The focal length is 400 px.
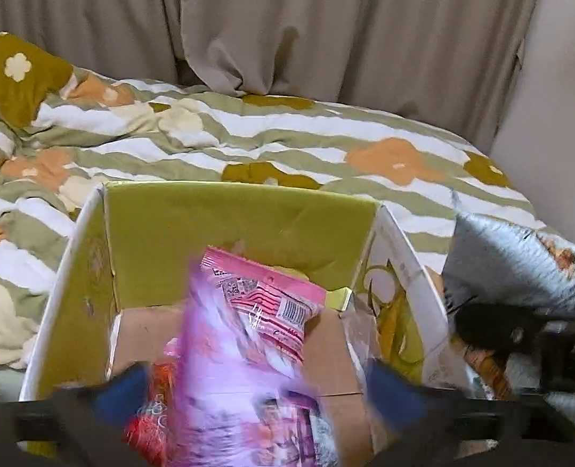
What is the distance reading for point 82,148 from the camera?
862 mm

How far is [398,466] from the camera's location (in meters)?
0.062

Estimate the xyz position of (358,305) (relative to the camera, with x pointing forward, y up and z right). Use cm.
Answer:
(36.5, -6.7, 6.8)

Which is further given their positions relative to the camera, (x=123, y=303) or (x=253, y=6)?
(x=253, y=6)

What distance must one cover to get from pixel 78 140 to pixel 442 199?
0.920 meters

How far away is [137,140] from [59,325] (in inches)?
30.93

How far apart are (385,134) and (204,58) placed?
0.599 meters

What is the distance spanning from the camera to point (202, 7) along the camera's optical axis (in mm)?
1035

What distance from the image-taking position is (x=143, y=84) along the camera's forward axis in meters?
1.179

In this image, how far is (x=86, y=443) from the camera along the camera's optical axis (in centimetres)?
6.3

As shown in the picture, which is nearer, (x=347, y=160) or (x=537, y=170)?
(x=347, y=160)

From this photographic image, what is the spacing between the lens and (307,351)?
34.6 centimetres

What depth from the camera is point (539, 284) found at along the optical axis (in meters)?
0.115

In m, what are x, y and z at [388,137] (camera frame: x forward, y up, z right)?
(1.105, 0.282, 0.295)

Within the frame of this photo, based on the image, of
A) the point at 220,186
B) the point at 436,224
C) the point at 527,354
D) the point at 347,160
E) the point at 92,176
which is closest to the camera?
the point at 527,354

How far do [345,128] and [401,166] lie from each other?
19.6 cm

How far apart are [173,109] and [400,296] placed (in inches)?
34.21

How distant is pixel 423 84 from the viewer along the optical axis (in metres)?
1.332

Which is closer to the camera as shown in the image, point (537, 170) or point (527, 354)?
point (527, 354)

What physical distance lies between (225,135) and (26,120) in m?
0.529

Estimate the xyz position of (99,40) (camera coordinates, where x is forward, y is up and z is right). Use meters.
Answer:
(1.145, 0.691, -0.627)

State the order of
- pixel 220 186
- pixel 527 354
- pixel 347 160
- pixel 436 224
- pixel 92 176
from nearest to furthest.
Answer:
1. pixel 527 354
2. pixel 220 186
3. pixel 92 176
4. pixel 436 224
5. pixel 347 160

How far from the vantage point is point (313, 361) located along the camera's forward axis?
1.115 feet
